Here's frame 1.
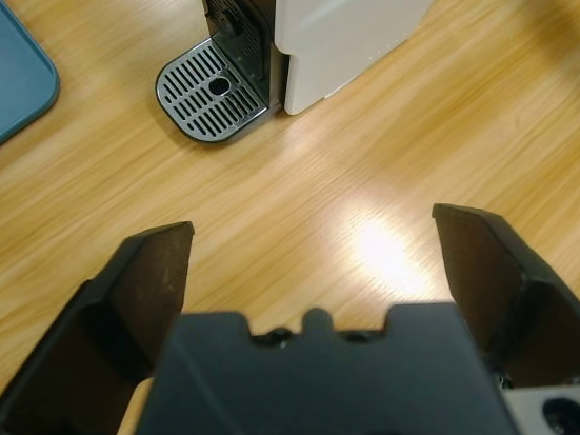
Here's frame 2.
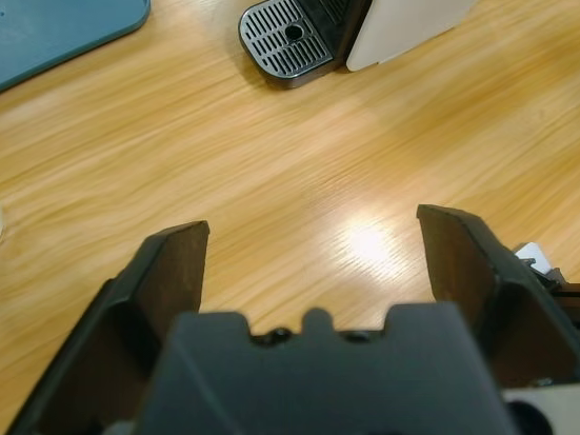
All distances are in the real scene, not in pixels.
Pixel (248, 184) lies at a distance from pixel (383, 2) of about 196 millimetres.
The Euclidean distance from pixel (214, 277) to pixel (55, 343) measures 143 millimetres.
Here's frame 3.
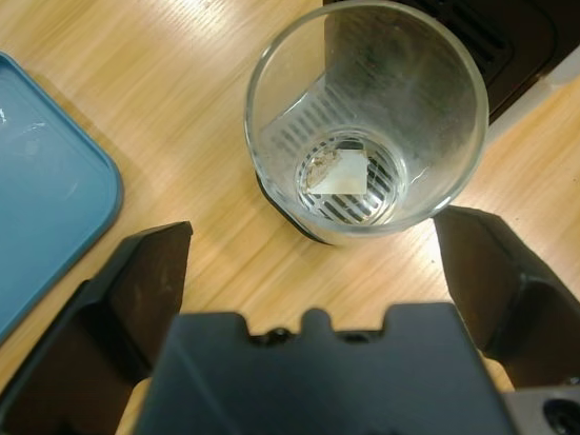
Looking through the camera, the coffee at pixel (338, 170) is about 174 millimetres away.
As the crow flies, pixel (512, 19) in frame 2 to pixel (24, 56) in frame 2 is 571 millimetres.
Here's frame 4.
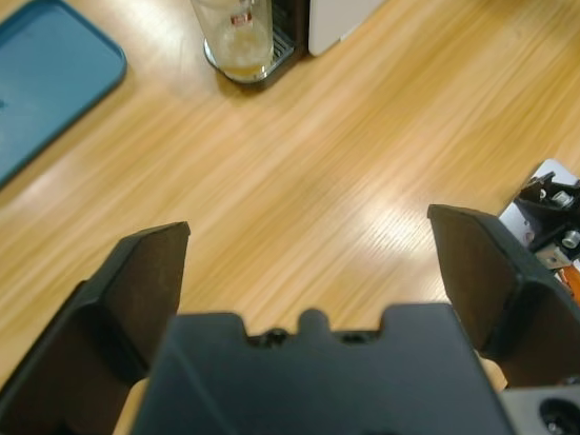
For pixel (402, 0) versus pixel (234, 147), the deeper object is pixel (402, 0).
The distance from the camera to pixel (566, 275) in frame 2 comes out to 358 millimetres.
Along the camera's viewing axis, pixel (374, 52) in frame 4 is 389 millimetres out.
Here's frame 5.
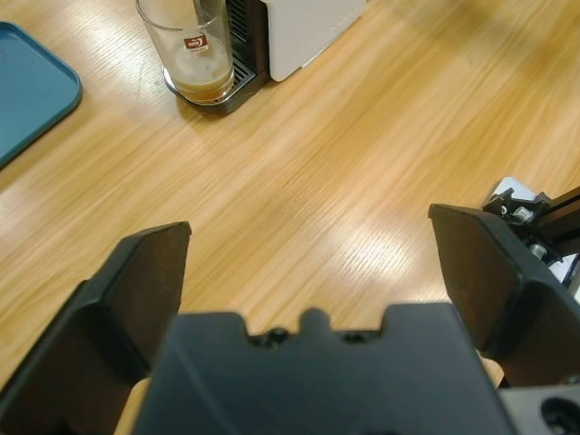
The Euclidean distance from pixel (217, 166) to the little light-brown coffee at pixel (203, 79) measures 83 millimetres.
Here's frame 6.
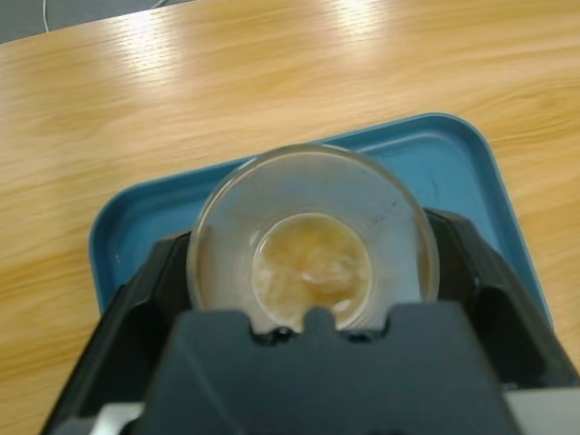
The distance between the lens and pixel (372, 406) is 42 millimetres.
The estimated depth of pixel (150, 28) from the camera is 221 millimetres.
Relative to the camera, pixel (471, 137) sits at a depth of 194 millimetres.
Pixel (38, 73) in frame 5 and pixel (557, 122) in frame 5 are 631 millimetres apart.
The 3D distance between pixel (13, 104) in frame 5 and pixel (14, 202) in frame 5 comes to 116 millimetres.
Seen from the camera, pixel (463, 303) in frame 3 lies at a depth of 94 millimetres.
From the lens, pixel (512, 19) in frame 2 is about 422 millimetres away.
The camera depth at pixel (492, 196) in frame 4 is 336 millimetres.
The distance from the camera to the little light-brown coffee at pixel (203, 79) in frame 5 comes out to 319 millimetres.
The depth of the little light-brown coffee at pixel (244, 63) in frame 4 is 333 millimetres.
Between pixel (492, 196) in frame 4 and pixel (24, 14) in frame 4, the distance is 591 millimetres.
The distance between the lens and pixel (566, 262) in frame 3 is 181 millimetres.
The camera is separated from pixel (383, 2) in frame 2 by 272 millimetres.
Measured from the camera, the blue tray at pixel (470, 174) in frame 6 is 195 millimetres away.
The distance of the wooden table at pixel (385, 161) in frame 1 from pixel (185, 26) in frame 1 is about 243 millimetres.
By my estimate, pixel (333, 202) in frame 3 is 173 millimetres from the camera.
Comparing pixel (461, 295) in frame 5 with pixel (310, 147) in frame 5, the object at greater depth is pixel (310, 147) in frame 5.
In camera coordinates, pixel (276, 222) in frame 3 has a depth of 203 millimetres.
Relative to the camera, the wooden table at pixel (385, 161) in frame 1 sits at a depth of 334 millimetres.
